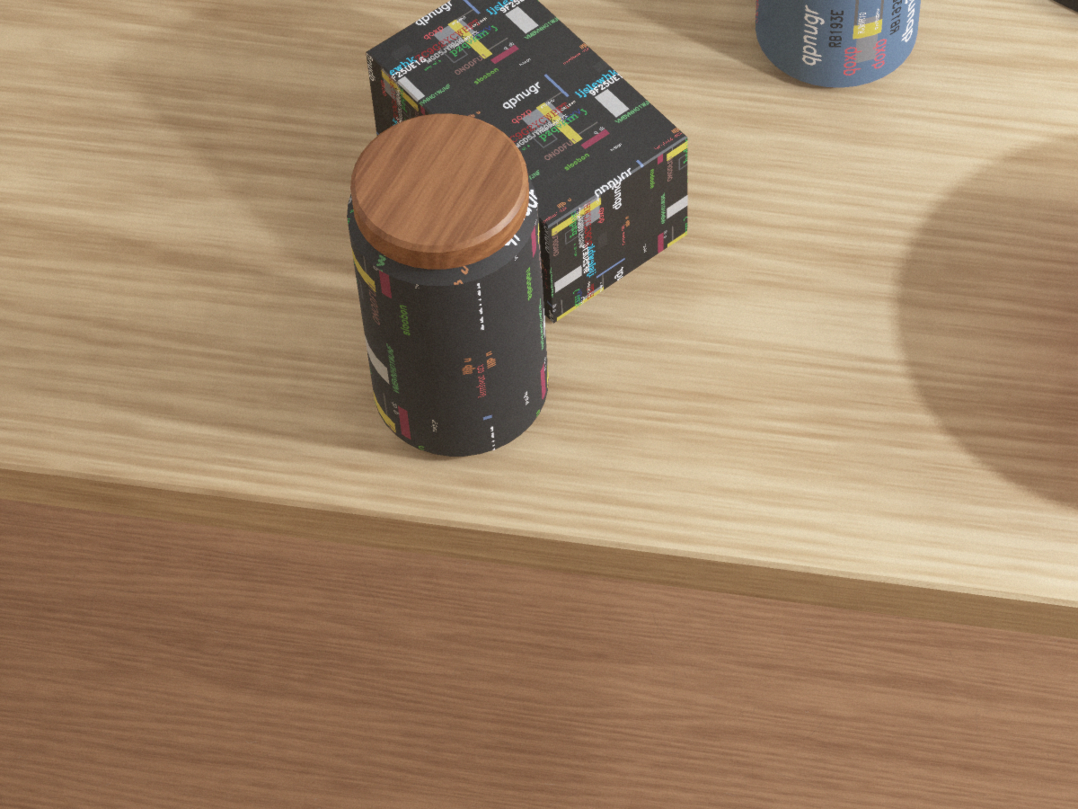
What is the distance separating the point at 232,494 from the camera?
4.143 ft

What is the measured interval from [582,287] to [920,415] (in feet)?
0.529

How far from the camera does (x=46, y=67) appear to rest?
55.34 inches

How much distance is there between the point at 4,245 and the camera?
4.411 feet

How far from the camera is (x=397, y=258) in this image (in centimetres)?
115.6

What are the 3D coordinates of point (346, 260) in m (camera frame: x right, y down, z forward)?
(-0.089, -0.066, 1.332)

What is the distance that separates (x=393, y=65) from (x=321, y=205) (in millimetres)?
84

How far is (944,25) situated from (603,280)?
0.747 feet

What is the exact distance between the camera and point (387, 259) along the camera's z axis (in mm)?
1163

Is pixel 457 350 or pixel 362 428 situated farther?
pixel 362 428

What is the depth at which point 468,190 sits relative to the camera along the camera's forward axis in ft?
3.809

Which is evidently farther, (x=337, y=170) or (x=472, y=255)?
(x=337, y=170)

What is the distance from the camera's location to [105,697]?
215.7cm

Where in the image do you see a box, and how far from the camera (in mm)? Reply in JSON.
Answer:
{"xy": [559, 127], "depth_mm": 1280}

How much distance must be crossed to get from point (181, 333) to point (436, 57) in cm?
16.9

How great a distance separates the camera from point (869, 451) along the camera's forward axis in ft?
4.138

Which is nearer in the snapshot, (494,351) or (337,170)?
(494,351)

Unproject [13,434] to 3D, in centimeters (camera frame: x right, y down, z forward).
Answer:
(-23.3, 1.3, 128.4)
